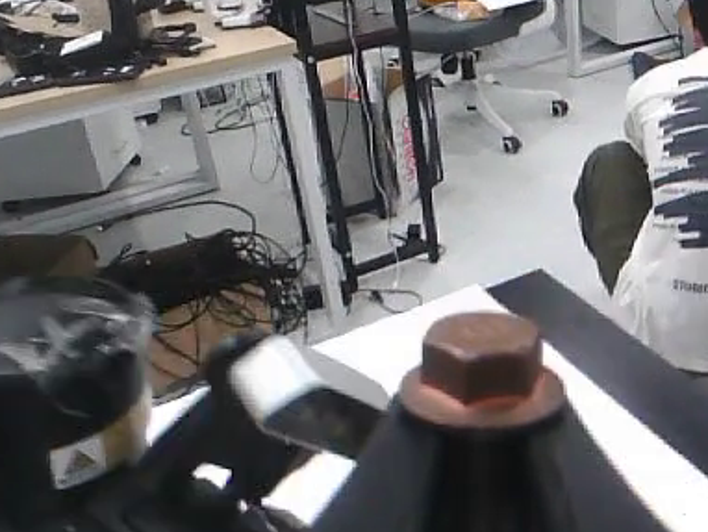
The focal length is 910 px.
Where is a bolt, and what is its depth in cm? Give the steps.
Pixel: (484, 358)
Edges: (423, 359), (542, 359)
Size in the image = 542 − 423 = 119 px
Actual size ≈ 1.4 cm
Depth = focal length × actual size / size in the image = 910 × 1.4 / 119 = 10.7 cm
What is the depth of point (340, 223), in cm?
229.6
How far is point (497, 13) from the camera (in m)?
2.94
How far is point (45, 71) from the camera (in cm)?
174.5
